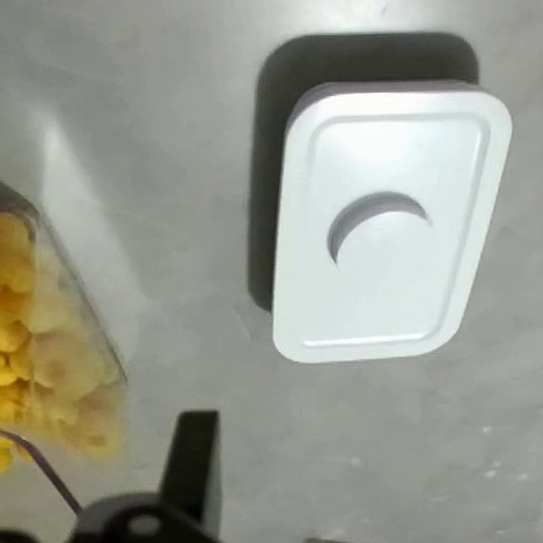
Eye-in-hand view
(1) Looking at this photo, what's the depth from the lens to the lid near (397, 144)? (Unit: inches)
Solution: Roughly 15.0 in
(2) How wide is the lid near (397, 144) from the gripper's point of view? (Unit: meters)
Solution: Roughly 0.107 m
